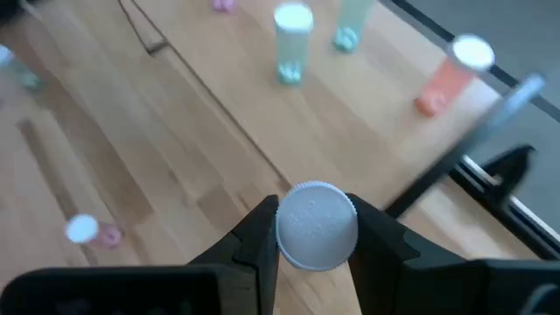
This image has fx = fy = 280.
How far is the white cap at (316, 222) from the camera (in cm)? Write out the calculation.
Real span ≈ 2.7 cm
Edge pixels: (316, 181), (316, 270)
Apparent span = 270 - 181 = 89 px
Depth = focal length · real span / apparent span = 280 · 2.7 / 89 = 8.5 cm
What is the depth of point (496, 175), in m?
0.365
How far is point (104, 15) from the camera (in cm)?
47.9
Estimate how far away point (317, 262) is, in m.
0.084
